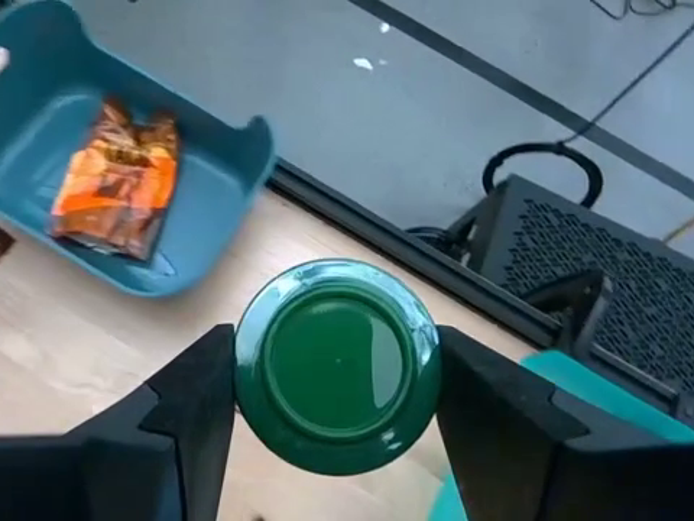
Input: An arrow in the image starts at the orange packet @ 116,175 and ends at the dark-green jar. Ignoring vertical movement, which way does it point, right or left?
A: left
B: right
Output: B
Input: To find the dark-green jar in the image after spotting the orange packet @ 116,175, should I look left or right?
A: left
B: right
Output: B
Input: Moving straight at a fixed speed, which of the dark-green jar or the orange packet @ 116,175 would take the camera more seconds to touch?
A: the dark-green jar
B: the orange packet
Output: B
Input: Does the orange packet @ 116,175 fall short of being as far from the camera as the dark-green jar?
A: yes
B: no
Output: B
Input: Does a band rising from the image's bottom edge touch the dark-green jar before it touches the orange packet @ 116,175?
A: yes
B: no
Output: A
